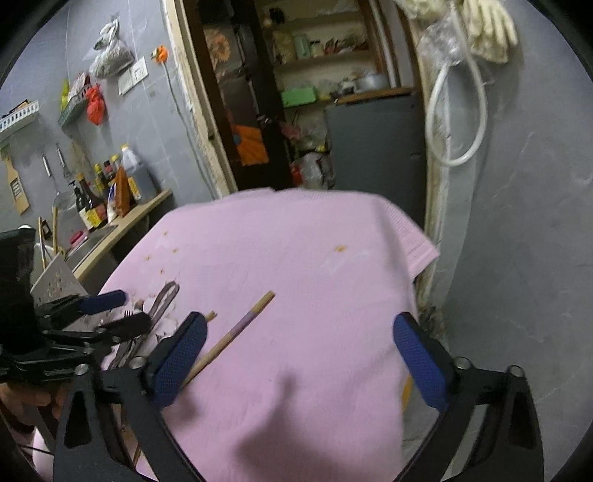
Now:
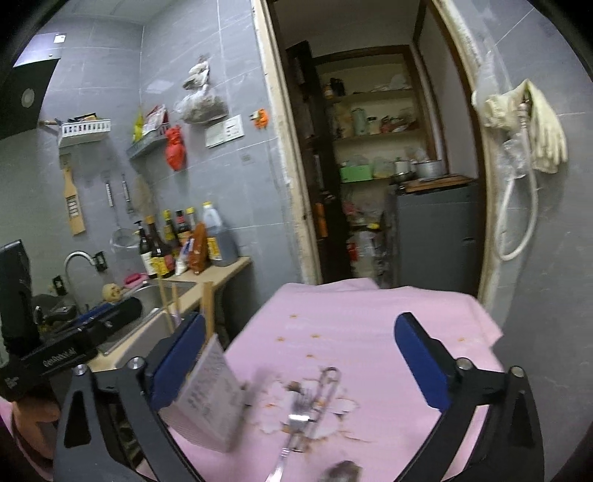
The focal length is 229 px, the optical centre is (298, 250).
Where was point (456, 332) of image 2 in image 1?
[337, 240]
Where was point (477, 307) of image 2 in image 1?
[393, 212]
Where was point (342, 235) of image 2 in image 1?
[283, 159]
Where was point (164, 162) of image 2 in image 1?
[88, 121]
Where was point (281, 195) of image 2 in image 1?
[185, 121]
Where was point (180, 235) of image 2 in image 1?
[109, 184]
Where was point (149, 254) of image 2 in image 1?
[84, 210]
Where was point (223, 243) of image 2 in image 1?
[140, 180]
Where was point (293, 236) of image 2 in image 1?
[203, 159]
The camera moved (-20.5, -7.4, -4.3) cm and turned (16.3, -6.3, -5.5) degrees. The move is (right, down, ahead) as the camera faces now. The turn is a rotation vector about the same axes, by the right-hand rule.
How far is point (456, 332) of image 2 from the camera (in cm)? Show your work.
Same point in image 1: (337, 240)
Lens distortion: too large to triangulate
Depth by eye ≈ 31.7 cm
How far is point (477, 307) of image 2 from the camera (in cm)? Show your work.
Same point in image 1: (393, 212)
Lens distortion: too large to triangulate
Depth by eye ≈ 37.6 cm
